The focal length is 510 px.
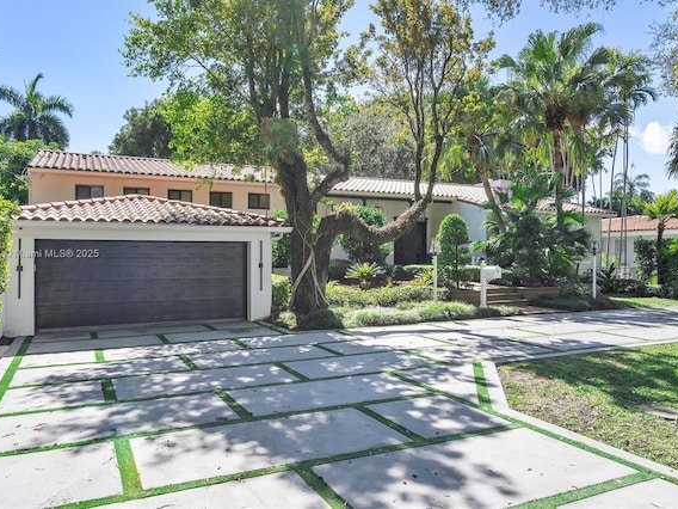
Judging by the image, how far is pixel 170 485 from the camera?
3.72 meters

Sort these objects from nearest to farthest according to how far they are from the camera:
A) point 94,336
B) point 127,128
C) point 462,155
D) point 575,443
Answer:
point 575,443 < point 94,336 < point 462,155 < point 127,128

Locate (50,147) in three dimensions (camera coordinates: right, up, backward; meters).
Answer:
(-17.20, 6.37, -30.27)

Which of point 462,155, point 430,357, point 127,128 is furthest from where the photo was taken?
point 127,128

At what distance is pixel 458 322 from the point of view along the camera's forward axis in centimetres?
1300

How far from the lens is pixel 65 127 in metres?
34.8

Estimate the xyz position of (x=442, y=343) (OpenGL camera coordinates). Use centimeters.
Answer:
(196, -169, -982)

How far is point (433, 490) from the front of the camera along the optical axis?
3699 millimetres

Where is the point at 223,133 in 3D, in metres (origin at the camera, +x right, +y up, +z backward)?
(-2.82, 2.96, -12.51)

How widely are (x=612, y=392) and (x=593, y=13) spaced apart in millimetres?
4814

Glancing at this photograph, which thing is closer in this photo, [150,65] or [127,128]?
[150,65]

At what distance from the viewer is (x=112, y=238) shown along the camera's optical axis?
1109 cm

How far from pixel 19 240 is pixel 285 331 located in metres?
5.74

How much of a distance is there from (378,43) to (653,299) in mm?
13910

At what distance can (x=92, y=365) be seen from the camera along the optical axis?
7.69 metres

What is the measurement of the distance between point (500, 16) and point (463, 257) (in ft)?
28.6

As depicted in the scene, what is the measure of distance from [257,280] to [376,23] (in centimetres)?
688

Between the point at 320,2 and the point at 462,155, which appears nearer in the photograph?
the point at 320,2

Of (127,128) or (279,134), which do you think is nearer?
(279,134)

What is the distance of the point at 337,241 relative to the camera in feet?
66.7

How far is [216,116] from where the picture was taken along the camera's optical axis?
41.5 ft

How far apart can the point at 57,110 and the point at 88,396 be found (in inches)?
1369

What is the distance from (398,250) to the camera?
22873 mm
